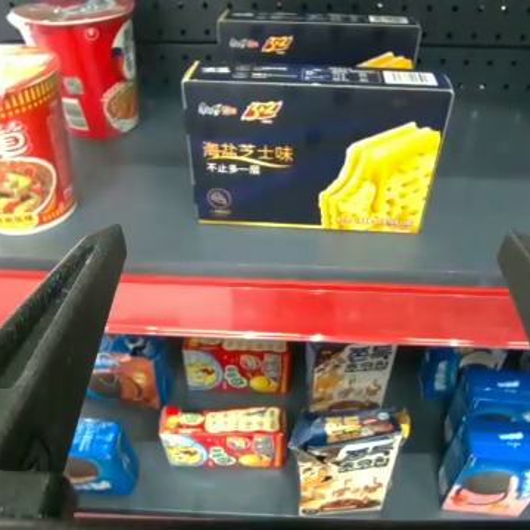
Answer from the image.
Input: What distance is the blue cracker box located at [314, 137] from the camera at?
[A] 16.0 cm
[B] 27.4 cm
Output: B
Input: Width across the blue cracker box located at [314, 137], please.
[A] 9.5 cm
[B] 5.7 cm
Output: A
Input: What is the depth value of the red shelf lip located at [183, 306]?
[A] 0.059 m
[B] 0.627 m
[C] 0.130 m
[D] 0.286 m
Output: D
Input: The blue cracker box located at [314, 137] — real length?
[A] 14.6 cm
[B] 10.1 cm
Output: A
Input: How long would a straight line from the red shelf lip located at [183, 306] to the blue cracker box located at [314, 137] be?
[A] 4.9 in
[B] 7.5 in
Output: A
